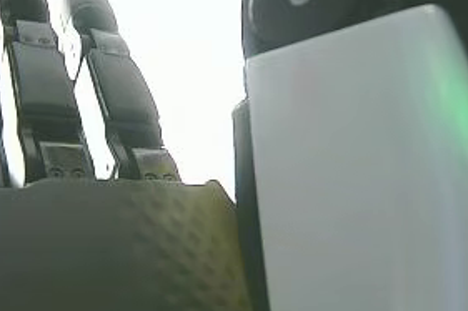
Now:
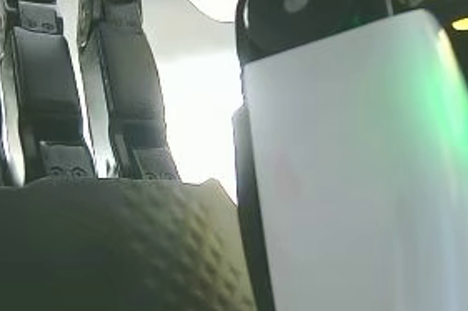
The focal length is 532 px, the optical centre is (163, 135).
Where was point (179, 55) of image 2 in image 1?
out of view
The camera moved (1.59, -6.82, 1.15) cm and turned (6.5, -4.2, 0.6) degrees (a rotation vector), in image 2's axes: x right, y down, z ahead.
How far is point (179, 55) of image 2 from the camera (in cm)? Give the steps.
Match in image 1: out of view, so can't triangulate
Depth ≈ 44.8 cm
